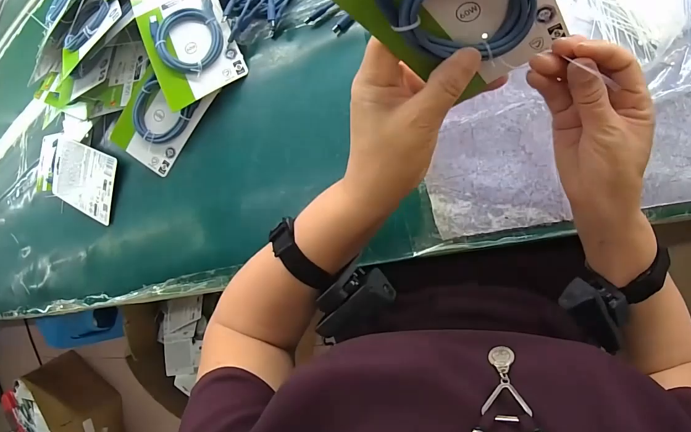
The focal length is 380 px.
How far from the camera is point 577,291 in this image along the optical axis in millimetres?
242

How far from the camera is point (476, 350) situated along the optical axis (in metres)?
0.24

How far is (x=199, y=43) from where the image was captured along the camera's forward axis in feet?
1.26

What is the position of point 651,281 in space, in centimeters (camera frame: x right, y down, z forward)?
(22.5, 4.5, 21.1)

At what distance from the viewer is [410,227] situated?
357 millimetres

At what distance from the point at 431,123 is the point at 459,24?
2.48 inches

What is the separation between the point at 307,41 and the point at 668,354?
0.48m

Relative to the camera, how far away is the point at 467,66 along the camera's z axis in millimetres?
200

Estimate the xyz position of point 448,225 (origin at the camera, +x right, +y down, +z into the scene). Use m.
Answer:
(0.096, 0.009, 0.345)

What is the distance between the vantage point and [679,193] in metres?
0.26

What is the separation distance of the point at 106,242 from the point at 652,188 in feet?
2.30

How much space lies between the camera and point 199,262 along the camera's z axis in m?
0.44

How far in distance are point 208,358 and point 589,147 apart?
0.33 m

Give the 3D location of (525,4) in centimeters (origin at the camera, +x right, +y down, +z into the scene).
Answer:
(9.2, -12.2, 17.0)

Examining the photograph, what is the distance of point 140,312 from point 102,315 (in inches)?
15.67

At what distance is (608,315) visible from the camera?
229 millimetres

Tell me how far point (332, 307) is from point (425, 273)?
14.0 centimetres

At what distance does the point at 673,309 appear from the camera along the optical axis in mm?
225
